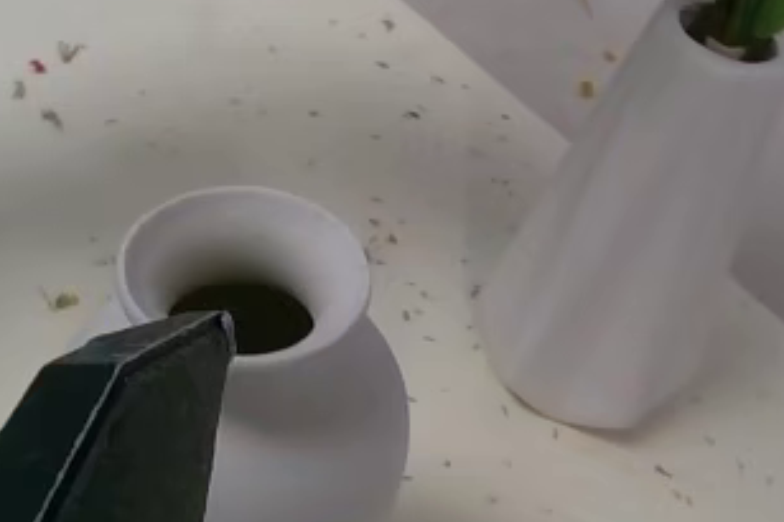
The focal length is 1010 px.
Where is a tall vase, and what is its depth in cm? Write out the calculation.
Location: (599, 301)
Edge pixels: (557, 170), (727, 272)
Size in pixels = √((727 - 557)² + (272 - 170)²) = 198 px
Real size ≈ 6.0 cm
Distance from the camera = focal length × real size / size in pixels = 1010 × 6.0 / 198 = 30.6 cm
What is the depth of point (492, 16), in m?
0.53
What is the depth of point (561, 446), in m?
0.34
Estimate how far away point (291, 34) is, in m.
0.47
